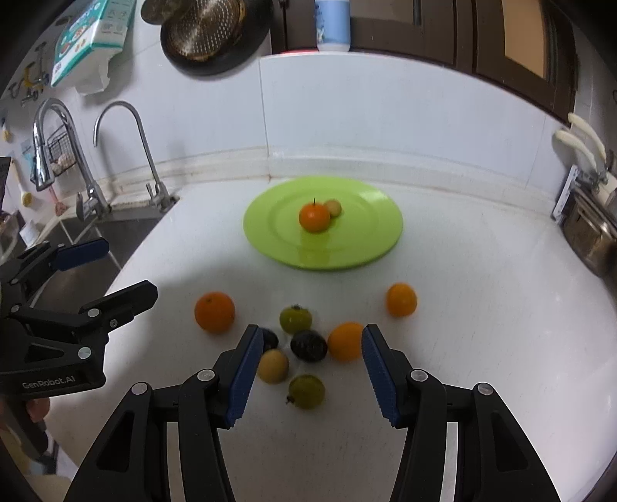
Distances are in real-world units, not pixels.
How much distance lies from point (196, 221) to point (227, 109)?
0.748 feet

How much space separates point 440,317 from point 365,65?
1.290 feet

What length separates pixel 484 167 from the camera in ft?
1.203

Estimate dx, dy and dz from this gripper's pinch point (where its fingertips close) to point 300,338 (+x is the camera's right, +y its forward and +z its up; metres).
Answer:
(-0.010, 0.056, -0.022)

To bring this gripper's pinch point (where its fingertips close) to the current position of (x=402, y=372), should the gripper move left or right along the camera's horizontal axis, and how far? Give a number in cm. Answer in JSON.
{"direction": "right", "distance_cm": 3.2}

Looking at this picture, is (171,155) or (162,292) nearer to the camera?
(162,292)

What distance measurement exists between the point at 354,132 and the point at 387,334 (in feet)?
1.152

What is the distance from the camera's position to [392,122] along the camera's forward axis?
35.3 cm

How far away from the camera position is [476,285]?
0.246 meters

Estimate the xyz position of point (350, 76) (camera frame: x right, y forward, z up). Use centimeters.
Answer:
(6.5, 30.2, 31.7)

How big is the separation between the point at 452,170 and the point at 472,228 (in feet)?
0.454

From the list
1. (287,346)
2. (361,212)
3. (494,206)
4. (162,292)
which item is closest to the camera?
(287,346)

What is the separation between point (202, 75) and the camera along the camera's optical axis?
0.986 feet

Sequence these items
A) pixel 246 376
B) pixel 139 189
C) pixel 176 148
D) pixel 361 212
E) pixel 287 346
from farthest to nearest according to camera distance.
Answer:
pixel 139 189
pixel 176 148
pixel 361 212
pixel 287 346
pixel 246 376

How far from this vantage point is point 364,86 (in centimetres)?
31.3

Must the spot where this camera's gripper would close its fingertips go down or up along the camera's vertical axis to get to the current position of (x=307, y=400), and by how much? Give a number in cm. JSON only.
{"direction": "down", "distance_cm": 6.3}

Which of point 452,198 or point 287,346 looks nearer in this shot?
point 287,346

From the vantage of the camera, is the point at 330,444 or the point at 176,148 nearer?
the point at 330,444

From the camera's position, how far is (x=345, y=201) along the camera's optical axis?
36.3 cm

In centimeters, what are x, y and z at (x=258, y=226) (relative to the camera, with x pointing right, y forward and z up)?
(-7.1, 31.1, 5.3)

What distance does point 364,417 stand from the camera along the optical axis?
15.9cm

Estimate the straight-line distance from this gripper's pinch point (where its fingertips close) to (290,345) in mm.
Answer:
70

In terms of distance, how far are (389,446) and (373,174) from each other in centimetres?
42.6

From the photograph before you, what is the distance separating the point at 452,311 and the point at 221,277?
26.7 centimetres

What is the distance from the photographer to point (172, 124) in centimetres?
38.4

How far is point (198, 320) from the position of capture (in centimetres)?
20.1

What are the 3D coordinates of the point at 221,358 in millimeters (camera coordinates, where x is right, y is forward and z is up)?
(-37, 87, -38)
